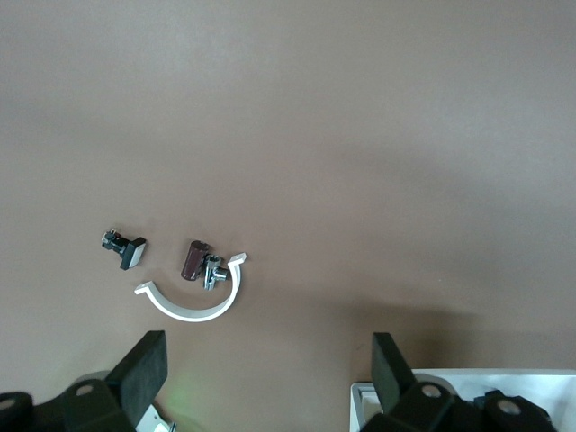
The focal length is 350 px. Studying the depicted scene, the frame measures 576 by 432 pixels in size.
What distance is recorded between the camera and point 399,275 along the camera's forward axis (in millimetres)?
578

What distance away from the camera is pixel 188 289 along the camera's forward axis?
1.971 feet

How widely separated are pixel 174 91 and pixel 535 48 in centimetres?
49.5

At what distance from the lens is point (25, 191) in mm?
553

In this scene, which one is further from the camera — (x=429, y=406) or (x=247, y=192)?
(x=247, y=192)

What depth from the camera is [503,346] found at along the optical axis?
61.7 centimetres

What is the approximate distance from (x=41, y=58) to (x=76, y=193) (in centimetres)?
19.5

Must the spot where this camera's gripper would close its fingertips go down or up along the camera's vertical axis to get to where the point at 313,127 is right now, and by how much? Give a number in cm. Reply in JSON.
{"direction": "up", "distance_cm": 19.6}

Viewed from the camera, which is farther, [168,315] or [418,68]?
[168,315]

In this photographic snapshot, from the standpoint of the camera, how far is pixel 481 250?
0.56 metres

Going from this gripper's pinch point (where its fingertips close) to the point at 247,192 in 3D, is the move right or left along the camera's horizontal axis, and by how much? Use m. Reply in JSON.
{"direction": "left", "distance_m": 0.057}

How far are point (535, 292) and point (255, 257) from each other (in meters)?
0.47

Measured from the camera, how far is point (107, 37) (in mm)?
474

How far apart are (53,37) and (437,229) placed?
0.62 metres

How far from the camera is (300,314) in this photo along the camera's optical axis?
1.998 ft

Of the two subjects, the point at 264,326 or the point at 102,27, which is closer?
the point at 102,27

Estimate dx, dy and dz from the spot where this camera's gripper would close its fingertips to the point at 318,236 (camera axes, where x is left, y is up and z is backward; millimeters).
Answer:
(-54, 36, -395)

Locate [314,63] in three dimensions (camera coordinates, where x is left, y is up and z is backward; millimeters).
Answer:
(-32, 214, -476)

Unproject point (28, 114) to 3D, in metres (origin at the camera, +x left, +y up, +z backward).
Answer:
(0.390, 0.156, -0.513)

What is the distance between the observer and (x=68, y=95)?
50.2 cm

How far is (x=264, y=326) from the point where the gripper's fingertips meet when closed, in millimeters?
474

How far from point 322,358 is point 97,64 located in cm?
59.7

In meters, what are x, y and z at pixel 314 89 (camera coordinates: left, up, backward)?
(-0.033, 0.182, -0.487)

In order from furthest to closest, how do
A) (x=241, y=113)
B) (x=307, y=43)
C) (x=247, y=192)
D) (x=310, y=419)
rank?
(x=310, y=419) → (x=247, y=192) → (x=241, y=113) → (x=307, y=43)

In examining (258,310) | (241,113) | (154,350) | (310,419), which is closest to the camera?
(154,350)

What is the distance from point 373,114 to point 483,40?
0.17 meters

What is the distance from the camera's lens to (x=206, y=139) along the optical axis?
51.5 centimetres
